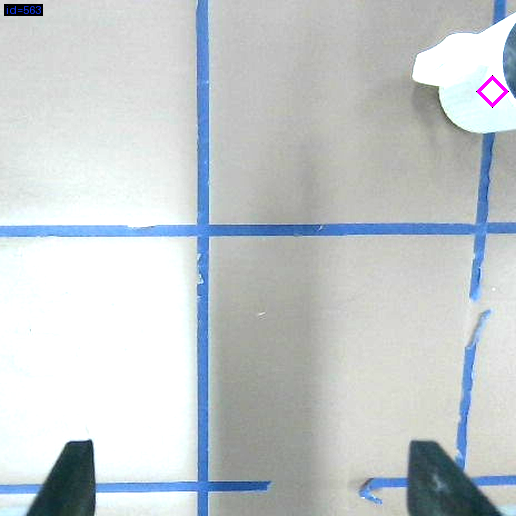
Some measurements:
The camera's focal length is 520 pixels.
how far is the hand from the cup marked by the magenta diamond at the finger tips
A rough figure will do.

311mm

